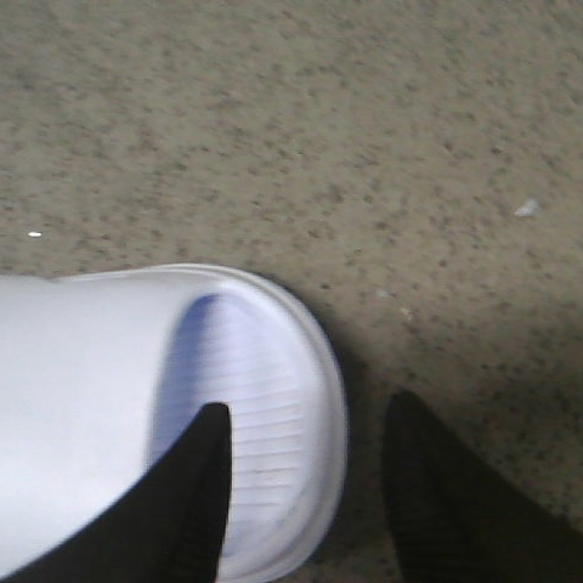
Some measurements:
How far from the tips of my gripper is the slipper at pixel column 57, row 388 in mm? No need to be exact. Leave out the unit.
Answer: 82
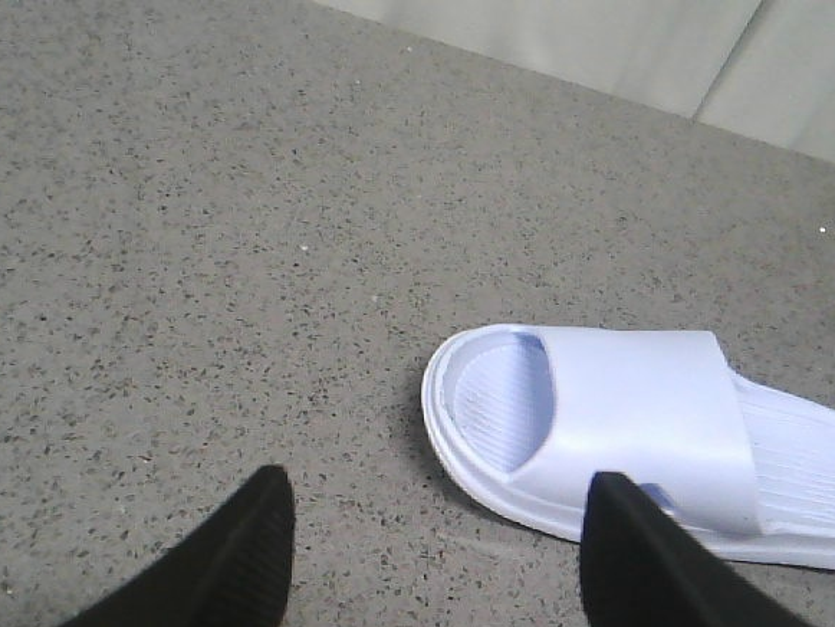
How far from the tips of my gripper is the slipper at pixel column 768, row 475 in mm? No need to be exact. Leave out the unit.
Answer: 247
